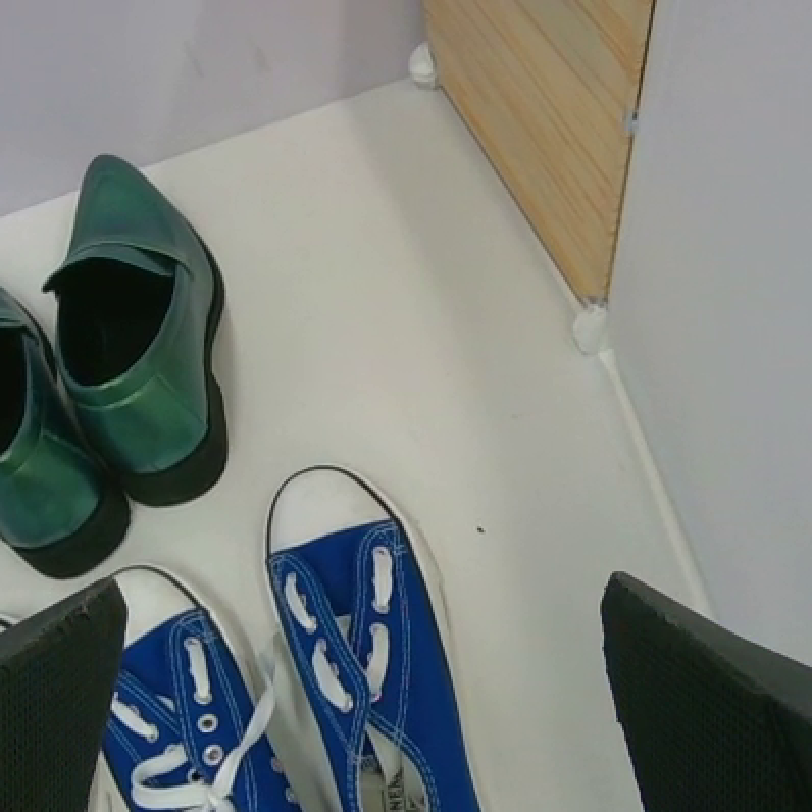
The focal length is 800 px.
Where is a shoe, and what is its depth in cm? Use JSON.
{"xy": [362, 617], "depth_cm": 39.9}
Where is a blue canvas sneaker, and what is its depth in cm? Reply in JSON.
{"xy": [194, 766], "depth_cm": 37.2}
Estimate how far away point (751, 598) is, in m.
0.386
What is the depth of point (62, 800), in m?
0.117
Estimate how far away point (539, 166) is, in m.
0.507
